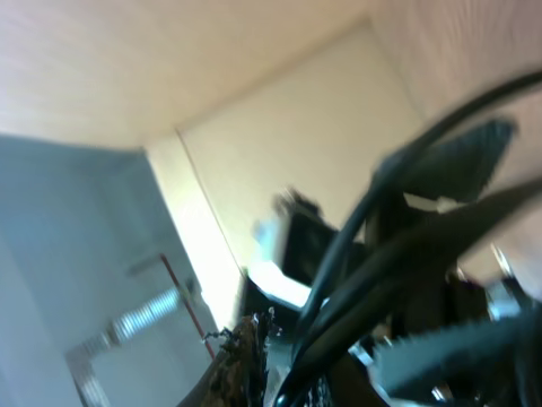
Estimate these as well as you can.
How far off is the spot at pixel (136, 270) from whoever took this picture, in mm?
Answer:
3555mm.
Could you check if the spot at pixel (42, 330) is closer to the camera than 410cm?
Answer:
Yes.
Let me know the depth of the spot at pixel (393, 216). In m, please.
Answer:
0.215m.
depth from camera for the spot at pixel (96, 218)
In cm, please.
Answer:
338.7cm.
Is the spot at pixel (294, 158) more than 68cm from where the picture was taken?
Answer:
Yes.
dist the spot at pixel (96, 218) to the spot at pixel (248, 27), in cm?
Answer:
306.3cm.
